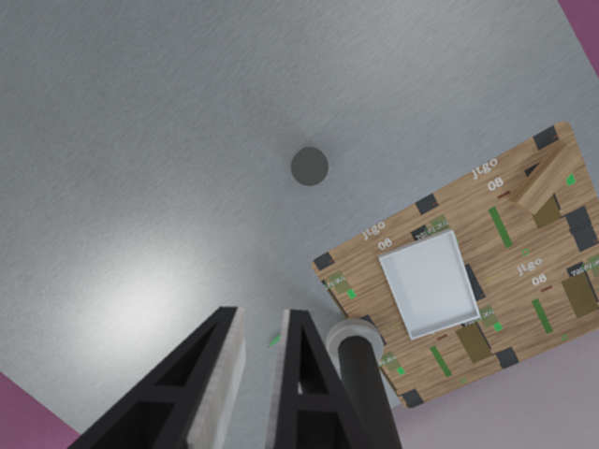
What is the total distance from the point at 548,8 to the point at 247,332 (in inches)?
23.49

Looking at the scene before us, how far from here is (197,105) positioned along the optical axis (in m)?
0.394

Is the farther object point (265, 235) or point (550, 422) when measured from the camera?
point (550, 422)

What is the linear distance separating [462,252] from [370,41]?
0.318m

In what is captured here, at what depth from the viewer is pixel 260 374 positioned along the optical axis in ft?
1.683

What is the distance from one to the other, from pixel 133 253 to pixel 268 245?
0.694 feet

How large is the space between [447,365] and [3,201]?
2.448 ft

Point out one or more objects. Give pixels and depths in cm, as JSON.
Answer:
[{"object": "tray", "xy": [430, 283], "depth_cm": 44.9}, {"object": "cylinder", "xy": [309, 166], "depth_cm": 35.1}, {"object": "block", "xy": [546, 179], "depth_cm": 38.4}]

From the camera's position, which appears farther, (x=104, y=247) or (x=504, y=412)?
(x=504, y=412)

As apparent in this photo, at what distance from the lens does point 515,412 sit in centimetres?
69.9

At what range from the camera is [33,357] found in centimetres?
52.2

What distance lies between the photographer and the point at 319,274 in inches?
17.93

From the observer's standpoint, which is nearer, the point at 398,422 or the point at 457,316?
the point at 457,316

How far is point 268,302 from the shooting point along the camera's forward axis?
473 mm

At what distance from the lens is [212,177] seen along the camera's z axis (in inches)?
16.54

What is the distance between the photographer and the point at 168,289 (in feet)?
1.552

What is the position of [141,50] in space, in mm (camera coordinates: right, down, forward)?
(-203, -224, 378)

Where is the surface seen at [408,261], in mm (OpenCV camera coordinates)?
(163, 55, 440)
